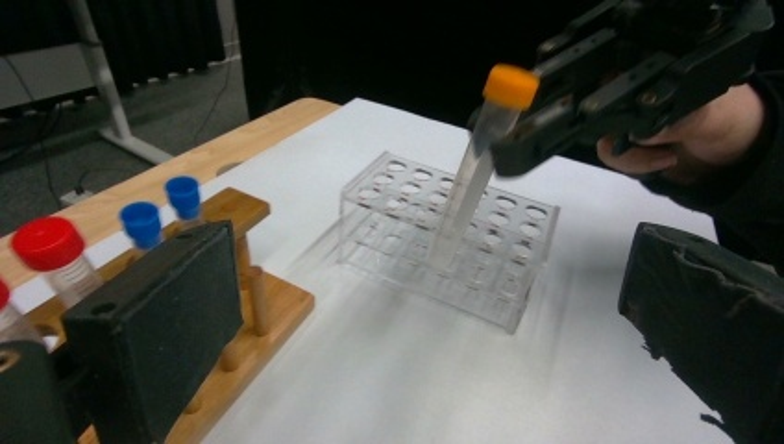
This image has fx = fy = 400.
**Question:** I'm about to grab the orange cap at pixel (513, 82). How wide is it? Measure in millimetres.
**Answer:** 19 mm

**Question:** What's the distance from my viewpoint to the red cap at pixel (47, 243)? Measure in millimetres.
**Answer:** 150 mm

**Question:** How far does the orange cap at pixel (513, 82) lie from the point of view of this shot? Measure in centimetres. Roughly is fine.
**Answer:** 16 cm

